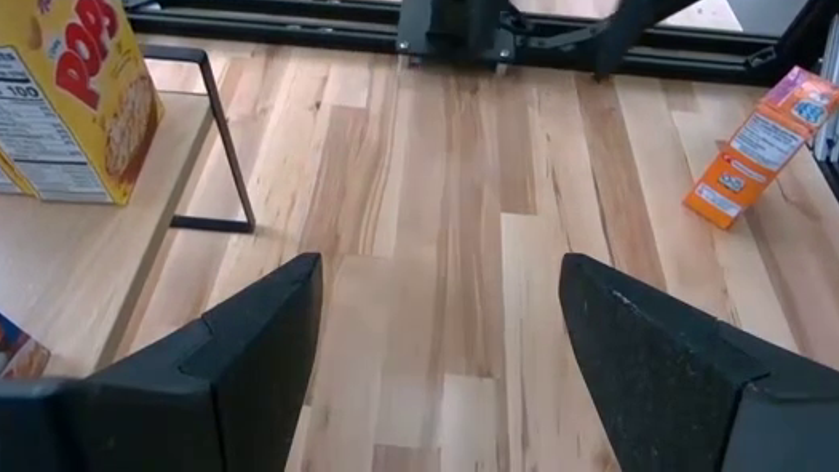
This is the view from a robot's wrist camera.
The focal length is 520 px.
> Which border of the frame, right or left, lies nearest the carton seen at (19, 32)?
left
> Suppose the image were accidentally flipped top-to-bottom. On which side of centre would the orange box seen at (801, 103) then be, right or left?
right
